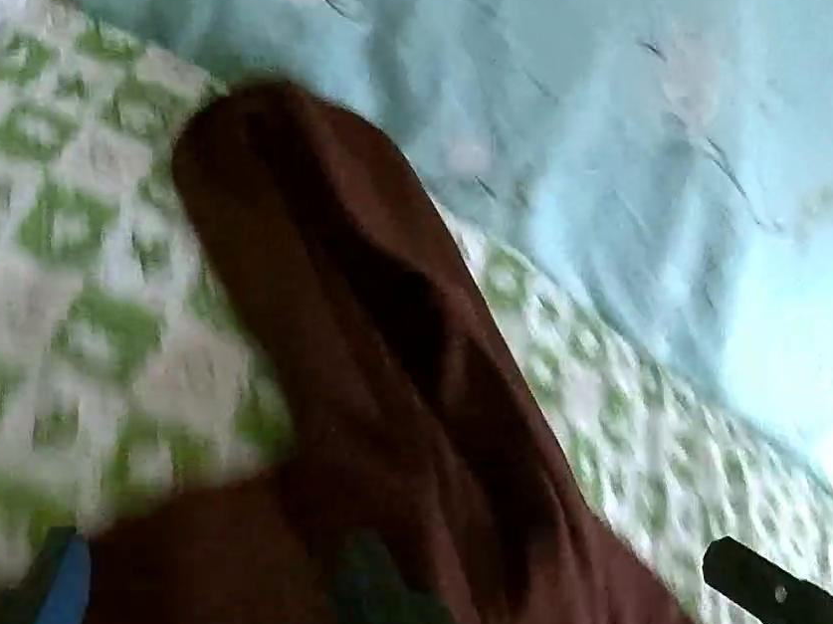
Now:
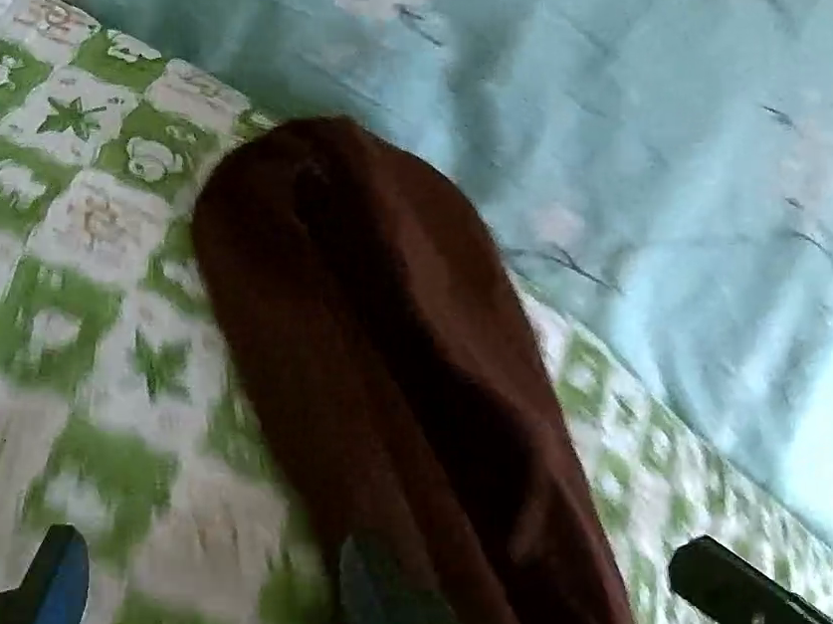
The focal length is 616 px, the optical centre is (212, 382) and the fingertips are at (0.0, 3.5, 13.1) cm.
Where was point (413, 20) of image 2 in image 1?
[333, 2]
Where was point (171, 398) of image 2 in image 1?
[159, 275]
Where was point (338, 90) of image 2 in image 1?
[279, 60]
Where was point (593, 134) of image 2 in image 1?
[489, 79]
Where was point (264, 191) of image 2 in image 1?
[224, 134]
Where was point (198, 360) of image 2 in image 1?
[178, 250]
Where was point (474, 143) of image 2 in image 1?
[392, 96]
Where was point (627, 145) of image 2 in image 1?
[519, 85]
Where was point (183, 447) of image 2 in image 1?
[169, 309]
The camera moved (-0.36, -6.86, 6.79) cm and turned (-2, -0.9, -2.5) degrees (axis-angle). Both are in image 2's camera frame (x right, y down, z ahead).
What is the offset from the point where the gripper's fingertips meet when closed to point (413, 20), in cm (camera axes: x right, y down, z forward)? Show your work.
Match in image 1: (333, 2)
Lens distortion: too large to triangulate
Depth by eye ~ 22.0 cm
Right of the camera ~ 8.6 cm
Down from the camera ~ -15.5 cm
Offset = (right, down, depth) - fingertips = (8.6, -15.5, 22.0) - (0.0, 3.5, 13.1) = (8.6, -19.0, 8.9) cm
If I closed now, would that point be between the fingertips? no
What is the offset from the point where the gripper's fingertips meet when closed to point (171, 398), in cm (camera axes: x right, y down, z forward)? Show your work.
Match in image 1: (159, 275)
Lens distortion: small
Without the rotation = (159, 275) rotated by (2, 0.9, 2.5) degrees = (174, 251)
Disparity in y = 251 - 398 = -147 px
Pixels from centre = 251 - 382 = -131 px
Depth = (focal length * move down - pixels from centre * move ahead) / disparity = (616 * (-6.86) - (-131) * 6.79) / (-147) = (-4225.76 - (-889.49)) / (-147) = -3336.27 / (-147) = 22.7 cm
Right of the camera = (x - centre x) * depth / focal length = (171 - 212) * 22.7 / 616 = -1.5 cm
Down from the camera = (y - centre y) * depth / focal length = (398 - 382) * 22.7 / 616 = 0.6 cm
Offset = (right, down, depth) - fingertips = (-1.5, 0.6, 22.7) - (0.0, 3.5, 13.1) = (-1.5, -2.9, 9.6) cm
If I closed now, would that point be between the fingertips? no
